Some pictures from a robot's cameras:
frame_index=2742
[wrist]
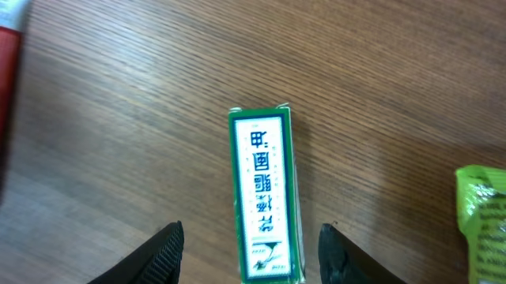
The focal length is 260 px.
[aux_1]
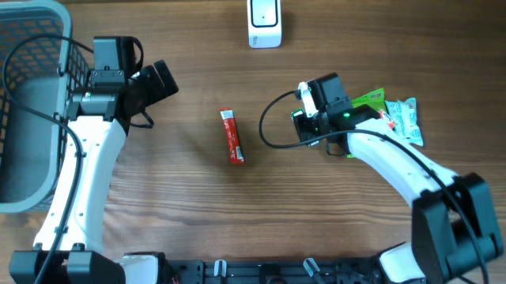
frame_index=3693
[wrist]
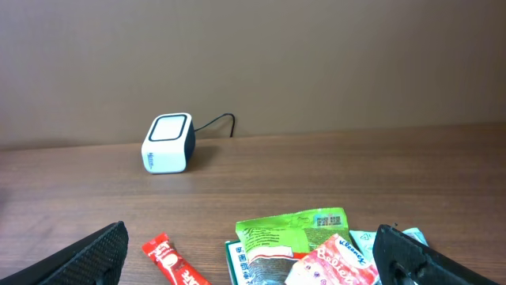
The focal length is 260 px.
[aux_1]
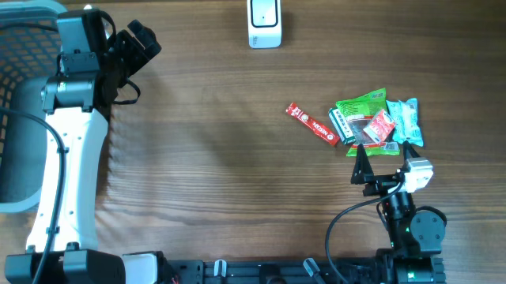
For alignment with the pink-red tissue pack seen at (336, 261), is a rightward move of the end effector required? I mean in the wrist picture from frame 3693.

yes

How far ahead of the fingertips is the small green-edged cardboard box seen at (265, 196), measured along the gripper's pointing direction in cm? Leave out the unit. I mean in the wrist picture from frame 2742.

3.3

